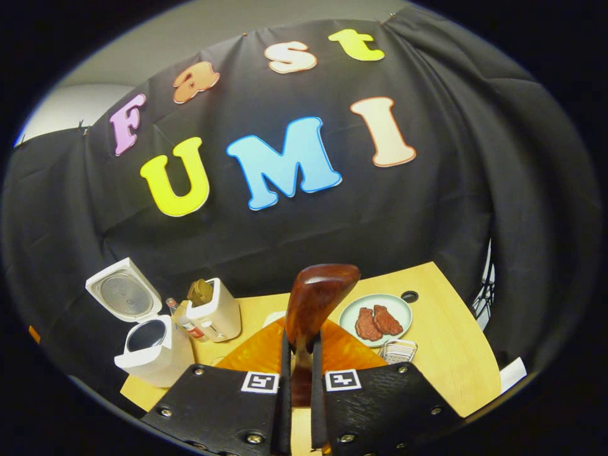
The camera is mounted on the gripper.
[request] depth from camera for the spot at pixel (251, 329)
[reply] roughly 59.7 cm
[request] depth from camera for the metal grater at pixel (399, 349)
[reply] roughly 32.4 cm
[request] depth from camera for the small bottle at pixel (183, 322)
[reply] roughly 50.9 cm
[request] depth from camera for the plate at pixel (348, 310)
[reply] roughly 55.4 cm
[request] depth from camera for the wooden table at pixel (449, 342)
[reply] roughly 32.4 cm
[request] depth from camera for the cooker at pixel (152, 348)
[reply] roughly 31.3 cm
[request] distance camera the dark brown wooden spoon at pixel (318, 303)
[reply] roughly 8.3 cm
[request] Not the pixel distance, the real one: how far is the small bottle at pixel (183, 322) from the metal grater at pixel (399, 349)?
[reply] roughly 62.5 cm
